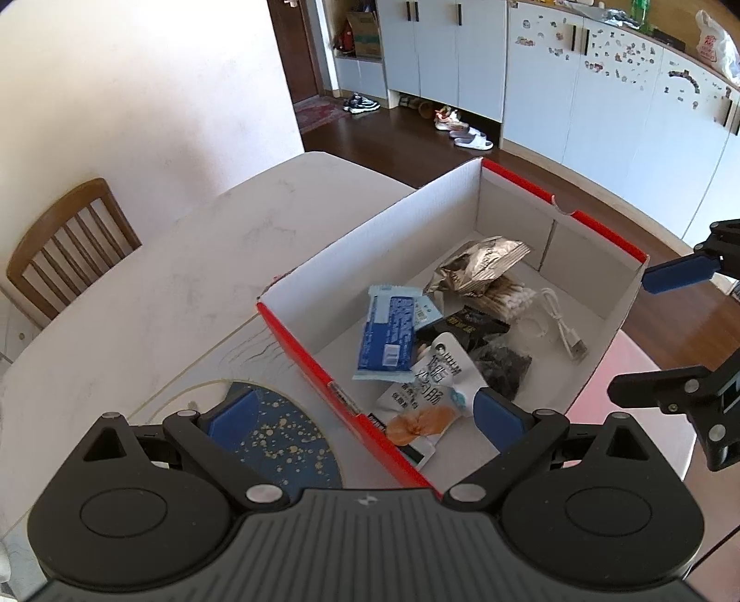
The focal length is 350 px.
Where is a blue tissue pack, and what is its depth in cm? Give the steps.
Position in the image: (386, 350)
Endpoints: (363, 331), (414, 336)
Size in the image = √((414 - 363)² + (336 - 331)²) = 51 px
Actual size ≈ 4.3 cm
Distance = focal length × actual size / size in the image = 350 × 4.3 / 51 = 29.5 cm
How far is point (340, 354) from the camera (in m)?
0.34
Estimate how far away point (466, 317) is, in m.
0.31
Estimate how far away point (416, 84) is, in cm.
199.1
